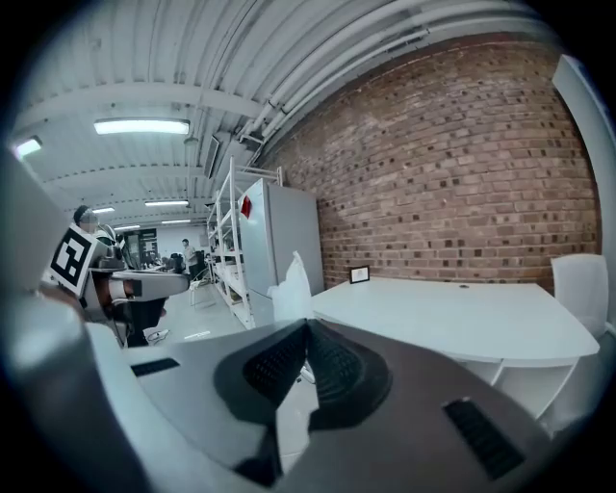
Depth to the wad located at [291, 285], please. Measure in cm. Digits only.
13.3

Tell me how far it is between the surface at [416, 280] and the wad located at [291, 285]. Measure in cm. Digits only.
100.5

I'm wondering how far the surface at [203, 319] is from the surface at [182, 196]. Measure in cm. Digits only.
366.0

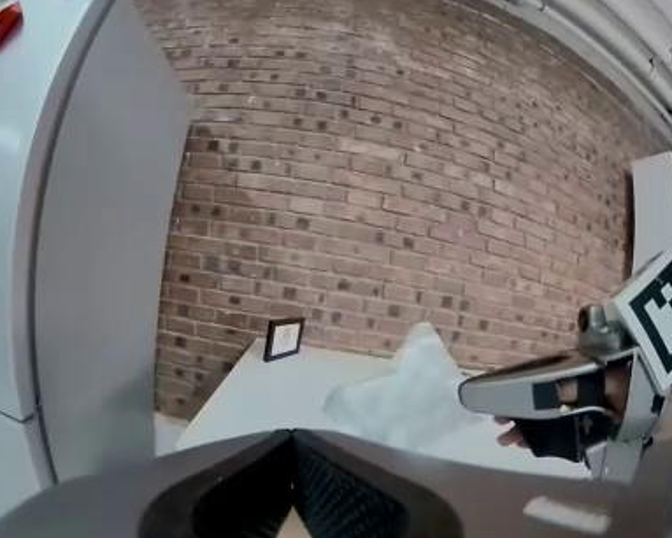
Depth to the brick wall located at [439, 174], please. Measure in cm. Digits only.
93.7

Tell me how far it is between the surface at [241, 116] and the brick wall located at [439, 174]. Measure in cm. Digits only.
72.4

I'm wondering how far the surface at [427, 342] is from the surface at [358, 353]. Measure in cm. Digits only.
71.9

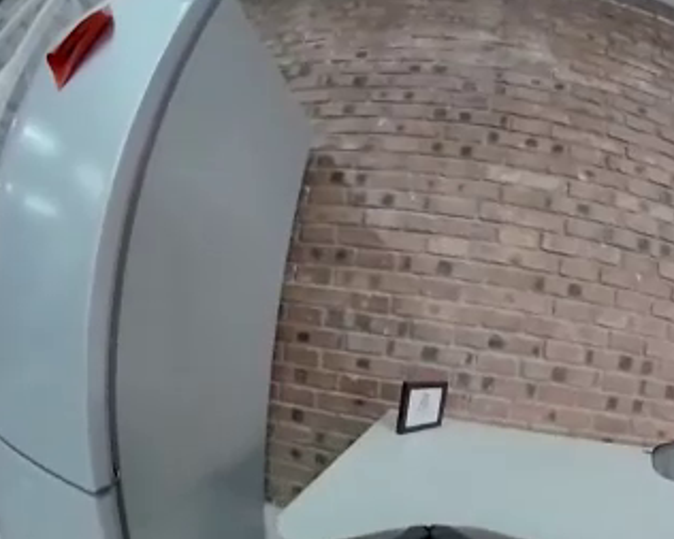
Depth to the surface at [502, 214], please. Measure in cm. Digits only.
82.8

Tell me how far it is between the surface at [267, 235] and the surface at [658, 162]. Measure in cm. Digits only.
115.3

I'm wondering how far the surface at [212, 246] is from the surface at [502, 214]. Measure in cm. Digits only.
70.7

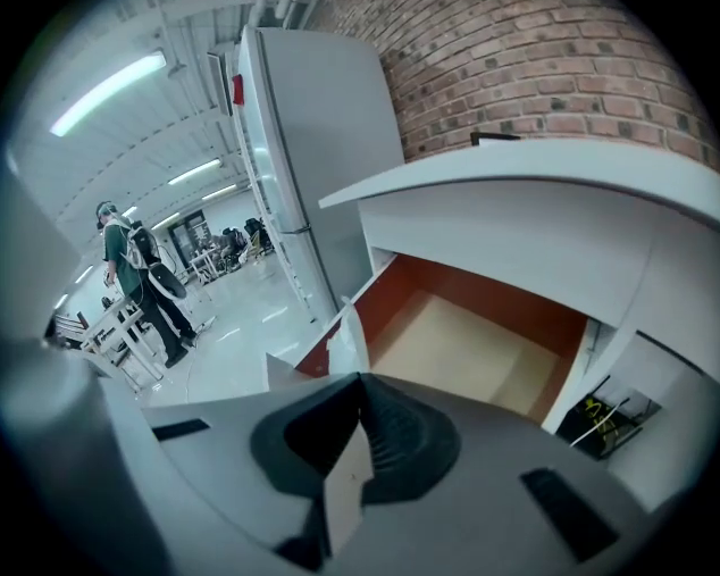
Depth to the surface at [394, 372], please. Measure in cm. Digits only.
26.9

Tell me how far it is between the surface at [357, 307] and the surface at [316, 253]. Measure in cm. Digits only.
35.7

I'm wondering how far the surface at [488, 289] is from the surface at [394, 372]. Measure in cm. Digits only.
19.7

